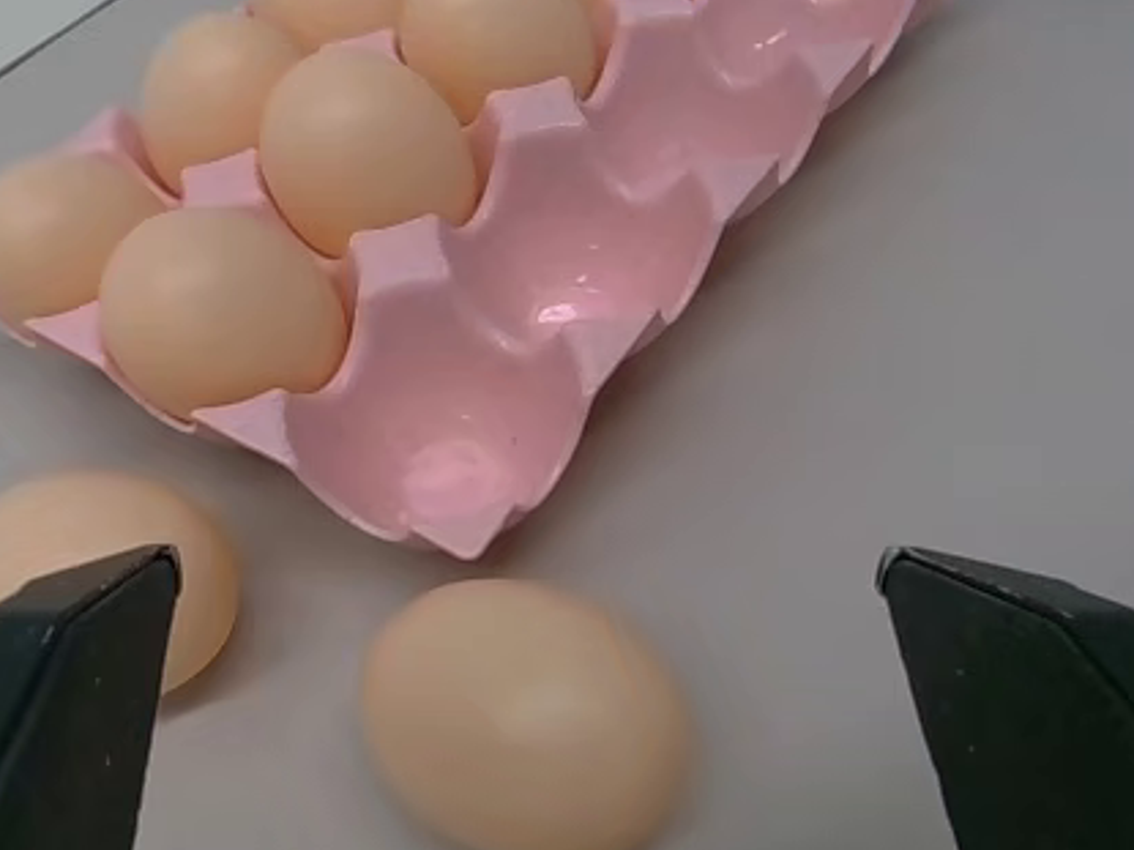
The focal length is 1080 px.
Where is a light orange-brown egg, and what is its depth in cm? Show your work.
Position in the image: (364, 148)
Edges: (262, 172), (454, 119)
Span in pixels = sqrt((454 - 262)**2 + (172 - 119)**2) = 199 px
Actual span ~ 3.7 cm
Depth = focal length * actual span / span in pixels = 1080 * 3.7 / 199 = 20.1 cm
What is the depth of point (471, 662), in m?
0.14
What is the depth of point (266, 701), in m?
0.17
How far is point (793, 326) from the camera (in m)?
0.21
